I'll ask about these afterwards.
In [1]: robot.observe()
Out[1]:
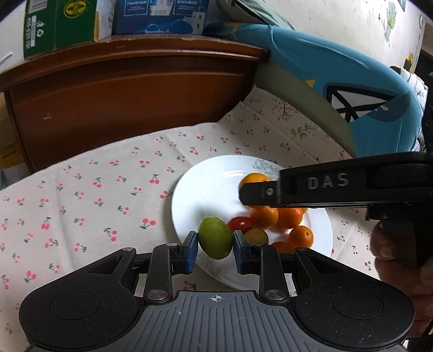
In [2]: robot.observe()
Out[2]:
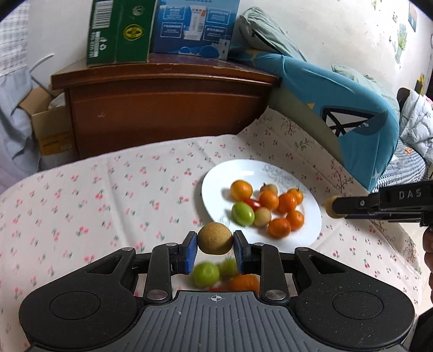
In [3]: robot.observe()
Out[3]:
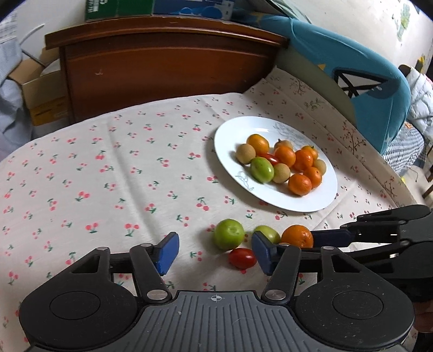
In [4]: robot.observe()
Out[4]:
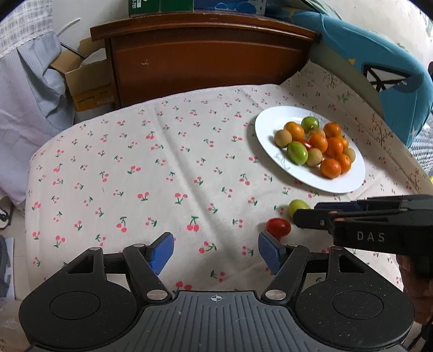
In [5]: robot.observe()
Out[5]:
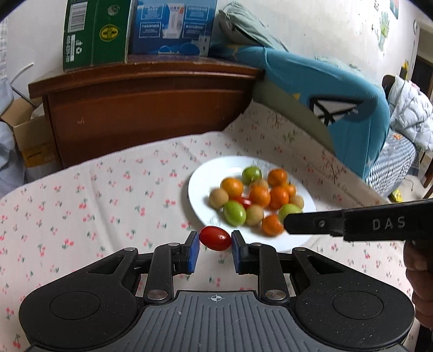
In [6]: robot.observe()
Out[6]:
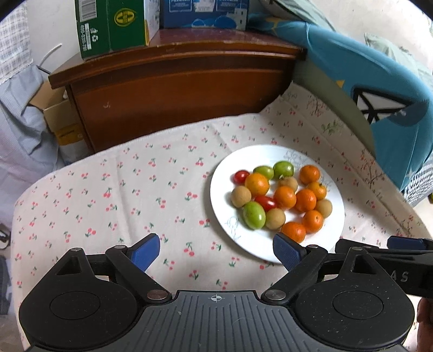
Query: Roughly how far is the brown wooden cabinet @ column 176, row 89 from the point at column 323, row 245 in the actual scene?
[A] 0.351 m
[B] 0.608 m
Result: [A]
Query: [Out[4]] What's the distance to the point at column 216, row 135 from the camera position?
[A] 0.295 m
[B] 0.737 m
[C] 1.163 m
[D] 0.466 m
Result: [A]
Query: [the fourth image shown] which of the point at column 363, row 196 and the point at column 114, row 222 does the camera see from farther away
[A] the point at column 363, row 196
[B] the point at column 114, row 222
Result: [A]
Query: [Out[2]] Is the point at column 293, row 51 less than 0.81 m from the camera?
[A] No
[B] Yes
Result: [B]
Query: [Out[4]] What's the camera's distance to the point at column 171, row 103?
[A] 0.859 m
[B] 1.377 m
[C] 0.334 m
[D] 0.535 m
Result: [C]
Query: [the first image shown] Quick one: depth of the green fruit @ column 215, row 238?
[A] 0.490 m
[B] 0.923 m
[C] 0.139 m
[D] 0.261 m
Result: [C]
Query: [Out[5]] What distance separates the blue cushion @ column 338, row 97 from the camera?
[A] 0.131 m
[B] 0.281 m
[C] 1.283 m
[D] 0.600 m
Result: [B]
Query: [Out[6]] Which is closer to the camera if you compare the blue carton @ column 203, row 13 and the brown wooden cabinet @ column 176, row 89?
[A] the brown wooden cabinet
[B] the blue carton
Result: [A]
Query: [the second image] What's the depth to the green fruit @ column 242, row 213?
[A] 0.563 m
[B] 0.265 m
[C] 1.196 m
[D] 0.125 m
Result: [B]
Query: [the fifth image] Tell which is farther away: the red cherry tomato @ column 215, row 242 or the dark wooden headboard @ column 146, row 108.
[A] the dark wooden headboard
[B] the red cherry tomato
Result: [A]
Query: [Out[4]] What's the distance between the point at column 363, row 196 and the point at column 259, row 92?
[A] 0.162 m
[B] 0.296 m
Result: [B]
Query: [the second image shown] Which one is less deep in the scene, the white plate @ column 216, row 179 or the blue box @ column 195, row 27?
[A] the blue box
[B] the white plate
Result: [B]
